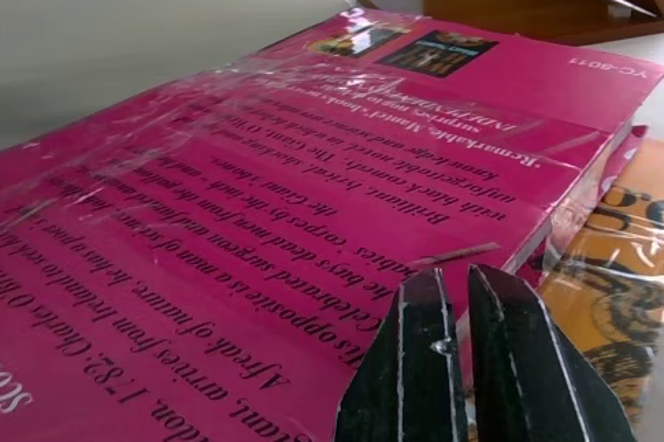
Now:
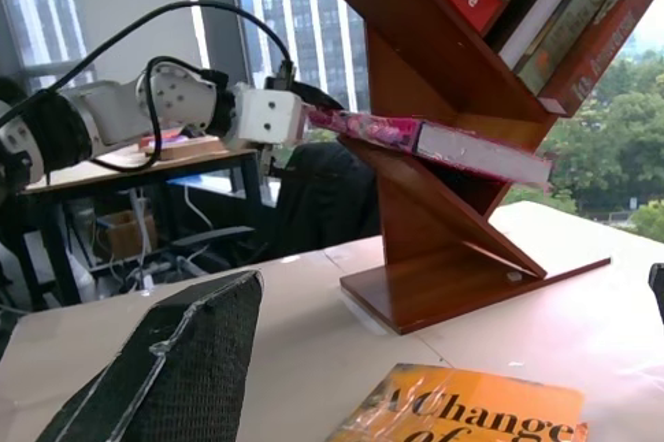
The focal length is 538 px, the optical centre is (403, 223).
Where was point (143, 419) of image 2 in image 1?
on the gripper
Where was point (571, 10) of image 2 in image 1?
out of view
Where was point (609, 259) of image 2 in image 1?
out of view
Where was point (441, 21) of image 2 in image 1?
out of view
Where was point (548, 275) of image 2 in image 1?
out of view
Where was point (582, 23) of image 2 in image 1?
out of view
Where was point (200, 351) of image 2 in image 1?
on the gripper
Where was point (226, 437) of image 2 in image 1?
on the gripper
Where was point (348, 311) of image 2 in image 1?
hidden
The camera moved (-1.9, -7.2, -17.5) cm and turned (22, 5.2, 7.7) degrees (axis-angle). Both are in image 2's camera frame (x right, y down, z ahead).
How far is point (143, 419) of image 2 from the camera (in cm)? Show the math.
In image 1: it moves with the camera, so can't triangulate
Estimated depth ≈ 6.1 cm
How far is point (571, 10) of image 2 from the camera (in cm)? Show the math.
In image 1: out of view, so can't triangulate
Estimated depth ≈ 48.6 cm
